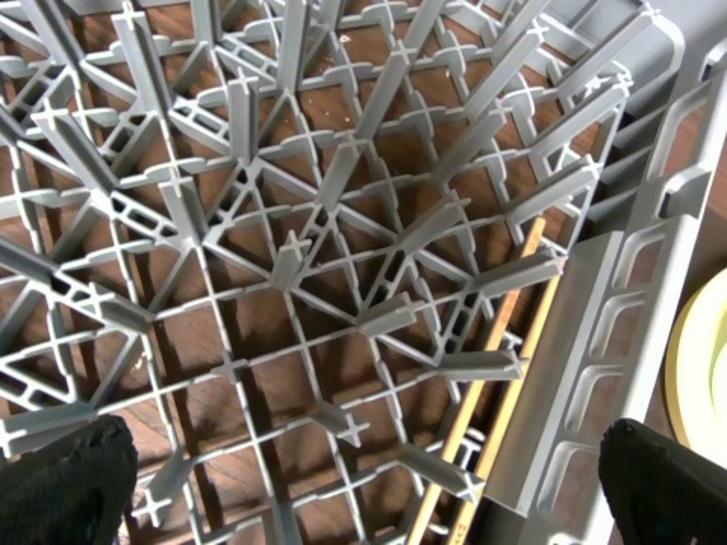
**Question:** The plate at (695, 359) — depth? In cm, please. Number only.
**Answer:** 31.7

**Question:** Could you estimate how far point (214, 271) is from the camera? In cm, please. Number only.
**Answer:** 27.1

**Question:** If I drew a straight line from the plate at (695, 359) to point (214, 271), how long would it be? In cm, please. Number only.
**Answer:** 30.7

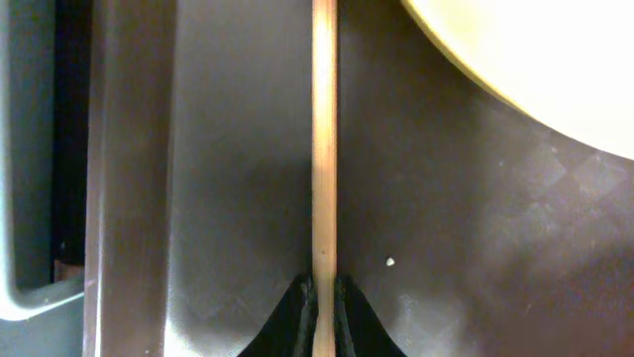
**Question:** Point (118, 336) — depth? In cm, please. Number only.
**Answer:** 8.8

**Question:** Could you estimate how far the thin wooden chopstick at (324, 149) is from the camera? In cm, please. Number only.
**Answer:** 9.1

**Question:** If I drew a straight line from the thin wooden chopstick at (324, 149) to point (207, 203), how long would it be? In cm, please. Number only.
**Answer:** 3.8

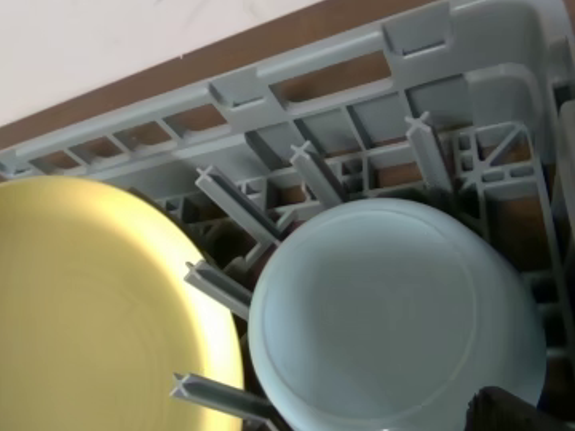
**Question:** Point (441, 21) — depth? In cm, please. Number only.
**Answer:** 24.3

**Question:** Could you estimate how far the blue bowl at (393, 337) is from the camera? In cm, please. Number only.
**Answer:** 18.6

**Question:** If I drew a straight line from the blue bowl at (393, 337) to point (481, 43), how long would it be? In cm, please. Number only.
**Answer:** 14.3

